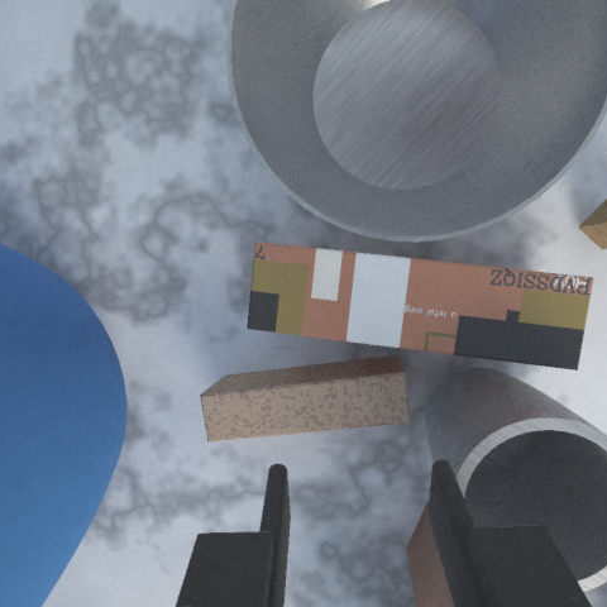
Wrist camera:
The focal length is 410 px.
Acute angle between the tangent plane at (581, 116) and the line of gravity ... 20°
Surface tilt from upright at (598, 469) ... 0°
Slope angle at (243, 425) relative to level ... 0°
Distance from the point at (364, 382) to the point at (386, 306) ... 35 millimeters
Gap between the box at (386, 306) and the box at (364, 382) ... 12 millimeters
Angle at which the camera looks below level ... 80°
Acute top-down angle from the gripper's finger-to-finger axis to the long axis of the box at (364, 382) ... 6°
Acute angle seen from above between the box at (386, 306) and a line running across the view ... 6°
